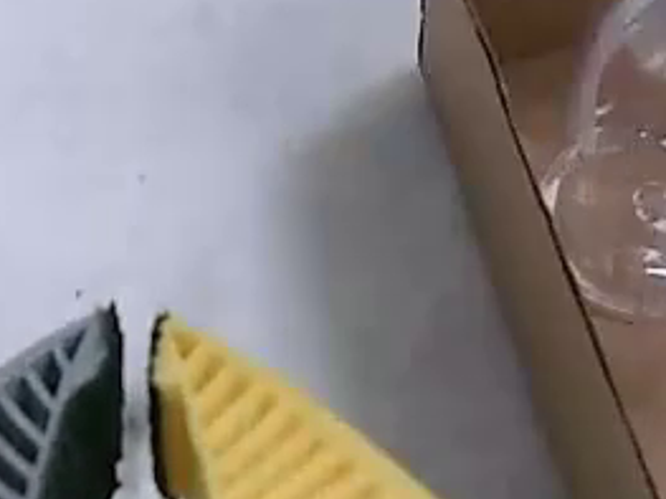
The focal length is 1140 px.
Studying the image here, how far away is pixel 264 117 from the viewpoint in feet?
0.714

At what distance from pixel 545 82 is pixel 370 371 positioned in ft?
0.214

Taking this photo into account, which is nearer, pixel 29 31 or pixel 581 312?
pixel 581 312

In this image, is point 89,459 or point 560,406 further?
point 560,406

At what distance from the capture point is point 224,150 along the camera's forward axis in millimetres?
214

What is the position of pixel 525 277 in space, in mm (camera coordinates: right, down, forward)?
(29, 4, 177)

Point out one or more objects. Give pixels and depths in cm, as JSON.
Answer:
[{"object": "box wall", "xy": [512, 193], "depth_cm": 17.0}]

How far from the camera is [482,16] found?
205 millimetres

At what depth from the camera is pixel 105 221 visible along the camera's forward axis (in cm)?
20.8

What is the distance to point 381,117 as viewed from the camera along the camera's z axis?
0.218m

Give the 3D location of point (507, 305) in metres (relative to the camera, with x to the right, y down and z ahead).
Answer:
(0.029, 0.009, 0.195)

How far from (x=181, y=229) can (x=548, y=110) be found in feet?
0.234

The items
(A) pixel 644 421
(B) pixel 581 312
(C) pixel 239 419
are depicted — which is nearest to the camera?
(C) pixel 239 419

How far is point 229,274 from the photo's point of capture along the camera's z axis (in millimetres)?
204

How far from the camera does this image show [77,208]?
20.9cm

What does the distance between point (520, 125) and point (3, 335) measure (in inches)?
3.98

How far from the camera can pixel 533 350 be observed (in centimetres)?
18.4
